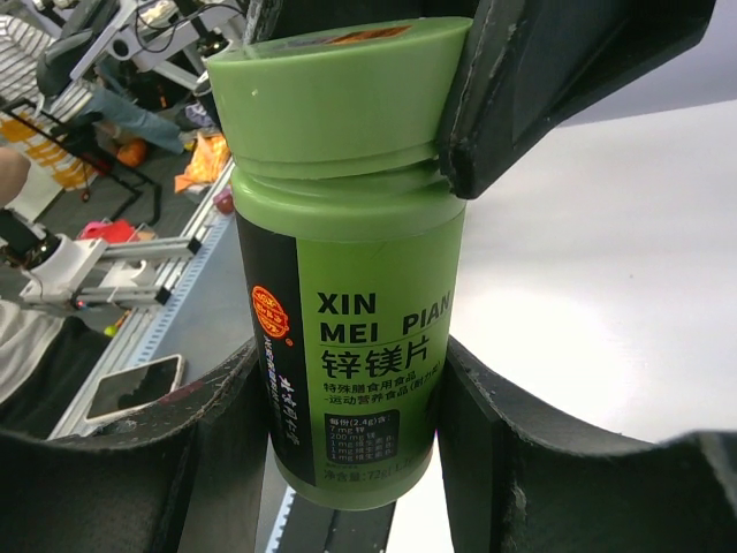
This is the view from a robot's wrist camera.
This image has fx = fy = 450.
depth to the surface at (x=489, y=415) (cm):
8.3
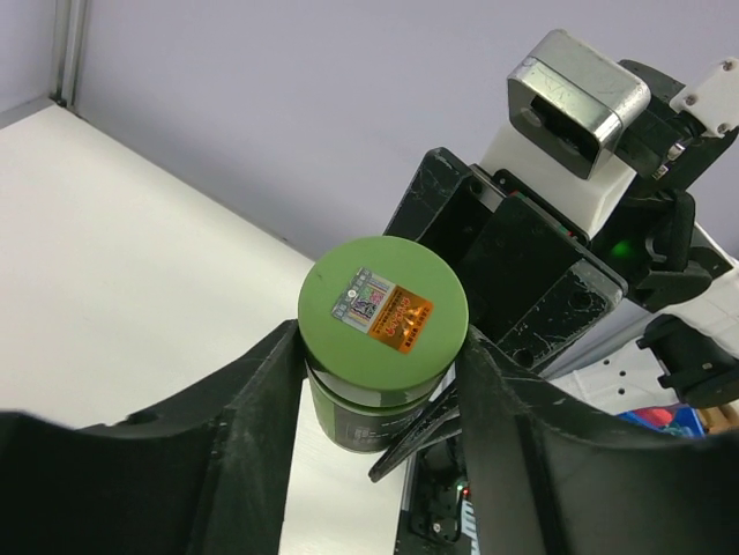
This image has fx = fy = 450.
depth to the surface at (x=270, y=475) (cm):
10.5
